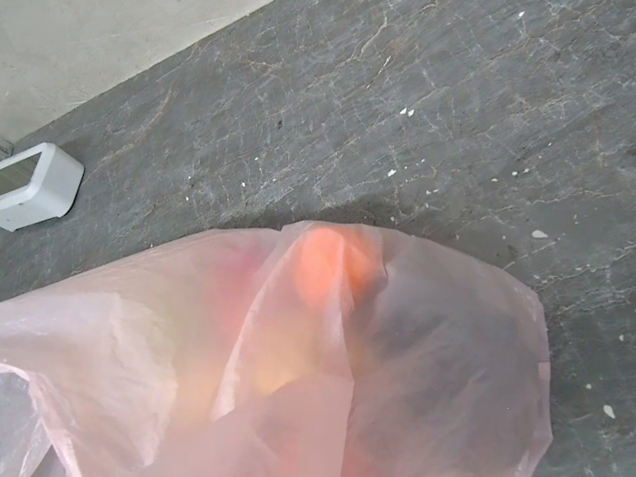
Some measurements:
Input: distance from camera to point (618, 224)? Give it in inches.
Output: 9.9 in
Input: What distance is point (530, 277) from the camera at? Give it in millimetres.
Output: 265 mm
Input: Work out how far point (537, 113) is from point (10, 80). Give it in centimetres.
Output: 71.0 cm
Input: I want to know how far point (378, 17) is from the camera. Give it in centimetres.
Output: 43.6 cm
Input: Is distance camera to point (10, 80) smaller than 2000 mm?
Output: Yes
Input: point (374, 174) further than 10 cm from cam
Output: Yes
